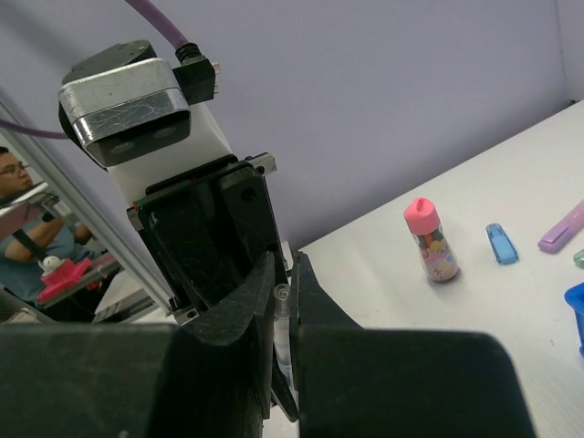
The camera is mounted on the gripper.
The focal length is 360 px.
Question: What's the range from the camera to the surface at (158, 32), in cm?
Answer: 59.0 centimetres

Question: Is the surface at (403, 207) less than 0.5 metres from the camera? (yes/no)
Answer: No

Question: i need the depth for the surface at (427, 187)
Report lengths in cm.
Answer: 72.6 centimetres

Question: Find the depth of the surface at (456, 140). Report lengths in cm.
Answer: 78.8 centimetres

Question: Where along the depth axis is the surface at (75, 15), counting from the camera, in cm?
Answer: 56.4 centimetres

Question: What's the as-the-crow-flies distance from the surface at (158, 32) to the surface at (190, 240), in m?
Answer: 0.560 metres

